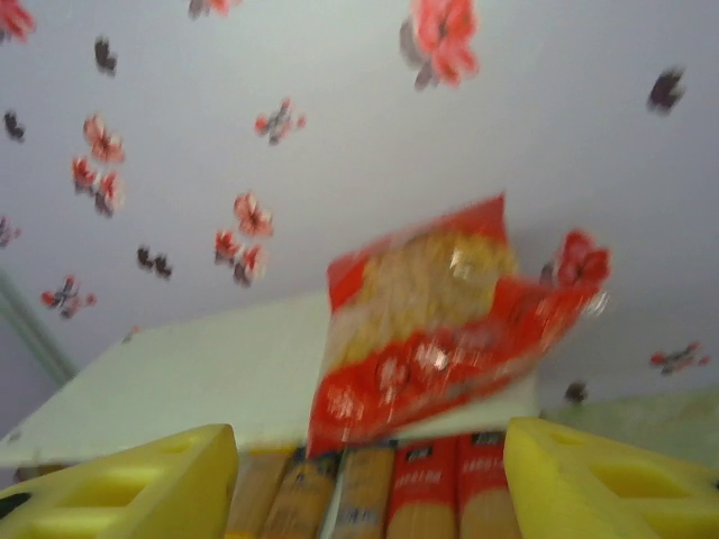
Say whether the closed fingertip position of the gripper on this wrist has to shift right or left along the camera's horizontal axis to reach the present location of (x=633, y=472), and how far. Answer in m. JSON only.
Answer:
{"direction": "right", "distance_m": 0.042}

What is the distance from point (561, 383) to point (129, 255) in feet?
2.29

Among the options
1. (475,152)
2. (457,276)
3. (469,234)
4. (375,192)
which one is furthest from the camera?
(375,192)

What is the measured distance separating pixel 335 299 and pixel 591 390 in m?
0.47

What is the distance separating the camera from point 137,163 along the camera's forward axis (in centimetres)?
62.6

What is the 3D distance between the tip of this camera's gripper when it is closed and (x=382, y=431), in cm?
15.3

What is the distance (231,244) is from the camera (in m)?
0.66

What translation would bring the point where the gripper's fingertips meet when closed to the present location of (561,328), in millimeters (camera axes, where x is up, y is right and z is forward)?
(7, 98, 126)

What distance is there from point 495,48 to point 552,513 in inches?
19.77

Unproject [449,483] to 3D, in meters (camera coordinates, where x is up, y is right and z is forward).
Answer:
(-0.248, 0.101, 0.506)

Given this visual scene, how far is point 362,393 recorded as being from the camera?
24.2cm

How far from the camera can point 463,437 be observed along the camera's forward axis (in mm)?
554

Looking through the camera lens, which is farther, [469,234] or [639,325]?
[639,325]

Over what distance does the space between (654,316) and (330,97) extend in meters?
0.50

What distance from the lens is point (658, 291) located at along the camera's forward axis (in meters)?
0.55

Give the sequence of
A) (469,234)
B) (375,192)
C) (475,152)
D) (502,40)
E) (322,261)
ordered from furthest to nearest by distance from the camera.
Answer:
1. (322,261)
2. (375,192)
3. (475,152)
4. (502,40)
5. (469,234)

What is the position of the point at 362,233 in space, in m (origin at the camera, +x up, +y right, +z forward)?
(0.051, -0.001, 0.603)

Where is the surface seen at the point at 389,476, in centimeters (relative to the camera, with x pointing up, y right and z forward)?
(-26.0, 3.3, 54.9)

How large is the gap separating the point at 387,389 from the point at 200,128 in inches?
19.22

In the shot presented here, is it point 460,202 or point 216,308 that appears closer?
point 460,202

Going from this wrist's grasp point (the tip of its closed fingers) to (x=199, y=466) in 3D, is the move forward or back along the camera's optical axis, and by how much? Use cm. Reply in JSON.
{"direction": "back", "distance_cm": 1.8}

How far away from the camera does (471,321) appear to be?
0.25 meters

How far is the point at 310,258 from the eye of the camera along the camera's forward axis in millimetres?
638

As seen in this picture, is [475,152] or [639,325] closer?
[475,152]

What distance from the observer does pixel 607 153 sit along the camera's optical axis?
0.49 m

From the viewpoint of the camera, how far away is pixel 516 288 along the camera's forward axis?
0.827ft

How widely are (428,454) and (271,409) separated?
1.002 feet
